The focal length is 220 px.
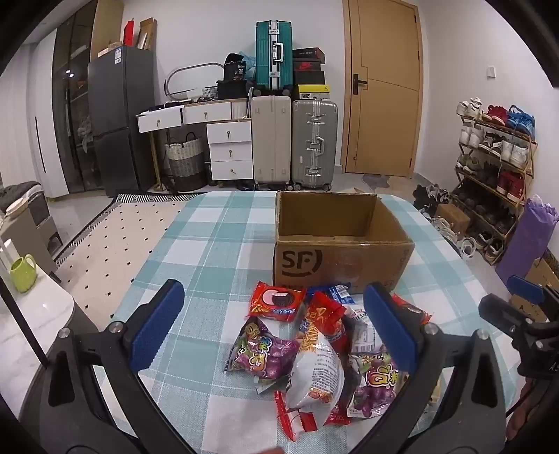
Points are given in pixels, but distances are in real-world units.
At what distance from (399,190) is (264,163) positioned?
4.310 ft

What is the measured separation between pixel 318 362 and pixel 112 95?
2.229 m

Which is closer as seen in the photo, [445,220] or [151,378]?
[151,378]

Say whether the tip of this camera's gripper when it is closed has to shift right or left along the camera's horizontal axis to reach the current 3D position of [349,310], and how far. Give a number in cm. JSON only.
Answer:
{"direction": "right", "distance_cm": 9.7}

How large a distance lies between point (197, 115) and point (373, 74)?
69.24 inches

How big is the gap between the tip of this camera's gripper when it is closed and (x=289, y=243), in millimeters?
144

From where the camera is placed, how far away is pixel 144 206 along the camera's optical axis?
157.9 cm

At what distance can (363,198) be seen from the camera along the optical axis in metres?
0.393

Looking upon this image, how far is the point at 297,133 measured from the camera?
1552 mm

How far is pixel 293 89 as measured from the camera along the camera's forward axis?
4.913 ft

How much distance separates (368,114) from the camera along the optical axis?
1.878 m

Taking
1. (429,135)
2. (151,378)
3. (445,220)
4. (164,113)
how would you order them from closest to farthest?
(151,378) < (445,220) < (164,113) < (429,135)

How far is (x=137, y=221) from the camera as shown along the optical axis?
1387mm

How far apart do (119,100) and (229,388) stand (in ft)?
6.952

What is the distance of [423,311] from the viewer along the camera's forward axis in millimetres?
253

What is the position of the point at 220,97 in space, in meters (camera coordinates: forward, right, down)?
(1.477, -0.420, -0.977)

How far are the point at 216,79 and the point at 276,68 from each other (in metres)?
0.682

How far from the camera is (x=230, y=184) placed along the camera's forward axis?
1841 mm

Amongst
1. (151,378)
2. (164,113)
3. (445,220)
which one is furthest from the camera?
(164,113)

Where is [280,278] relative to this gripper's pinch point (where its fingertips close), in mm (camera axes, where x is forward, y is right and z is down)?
(177, 11, 51)

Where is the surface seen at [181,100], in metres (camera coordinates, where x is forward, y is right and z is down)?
(1.707, -0.883, -1.158)

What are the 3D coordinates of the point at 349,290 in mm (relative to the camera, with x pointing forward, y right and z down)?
(315, 121, 111)

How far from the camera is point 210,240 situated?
17.63 inches

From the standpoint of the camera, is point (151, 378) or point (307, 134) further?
point (307, 134)

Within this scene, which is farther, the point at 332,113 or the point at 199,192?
the point at 199,192

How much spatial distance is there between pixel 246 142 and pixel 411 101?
6.173ft

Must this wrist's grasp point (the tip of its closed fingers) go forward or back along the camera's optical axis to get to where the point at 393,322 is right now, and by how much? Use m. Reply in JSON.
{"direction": "back", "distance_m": 0.060}
